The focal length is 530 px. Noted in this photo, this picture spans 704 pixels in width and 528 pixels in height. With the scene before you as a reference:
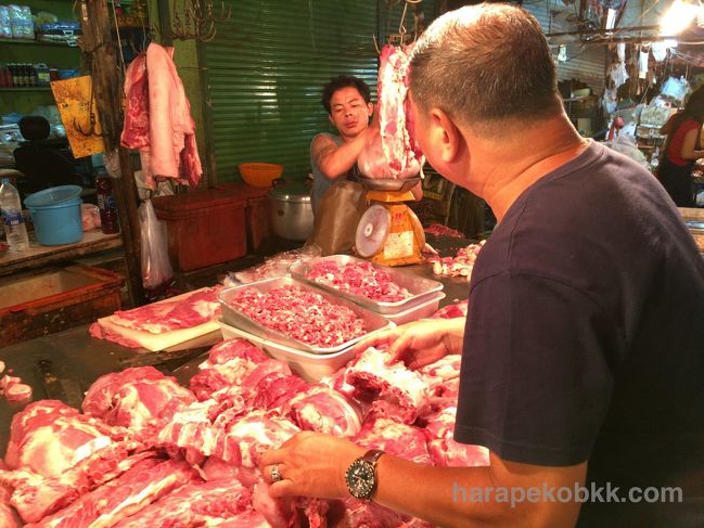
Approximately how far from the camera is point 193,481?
5.80 ft

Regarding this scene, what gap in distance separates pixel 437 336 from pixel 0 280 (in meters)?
3.91

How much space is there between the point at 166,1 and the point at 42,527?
20.2 ft

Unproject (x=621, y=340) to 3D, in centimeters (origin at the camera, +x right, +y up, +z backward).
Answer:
(55, -16, -110)

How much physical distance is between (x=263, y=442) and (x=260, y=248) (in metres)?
5.37

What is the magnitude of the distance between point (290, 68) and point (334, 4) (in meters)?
1.38

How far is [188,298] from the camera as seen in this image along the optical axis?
3165 mm

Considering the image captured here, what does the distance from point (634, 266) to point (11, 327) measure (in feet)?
12.9

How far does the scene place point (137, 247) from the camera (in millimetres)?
4404

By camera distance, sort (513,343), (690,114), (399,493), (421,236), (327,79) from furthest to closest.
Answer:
(327,79) > (690,114) > (421,236) > (399,493) > (513,343)

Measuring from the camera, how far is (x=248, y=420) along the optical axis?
71.4 inches

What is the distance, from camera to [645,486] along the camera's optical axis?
1.33 meters

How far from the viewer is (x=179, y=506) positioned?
1627 millimetres

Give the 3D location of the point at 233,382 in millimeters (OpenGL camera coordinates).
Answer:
(-490, -490, -2199)

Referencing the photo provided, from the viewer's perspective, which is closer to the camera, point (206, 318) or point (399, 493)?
point (399, 493)

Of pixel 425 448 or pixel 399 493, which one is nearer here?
pixel 399 493

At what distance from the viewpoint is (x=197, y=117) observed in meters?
7.02

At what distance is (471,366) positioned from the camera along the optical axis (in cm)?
113

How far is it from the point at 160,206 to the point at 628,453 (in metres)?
5.51

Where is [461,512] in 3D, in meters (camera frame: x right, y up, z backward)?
(0.24, -0.54, -1.16)

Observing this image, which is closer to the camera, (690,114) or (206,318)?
(206,318)

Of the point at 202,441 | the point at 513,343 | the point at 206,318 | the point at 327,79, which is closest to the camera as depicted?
the point at 513,343

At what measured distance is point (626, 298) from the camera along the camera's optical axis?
3.51 ft
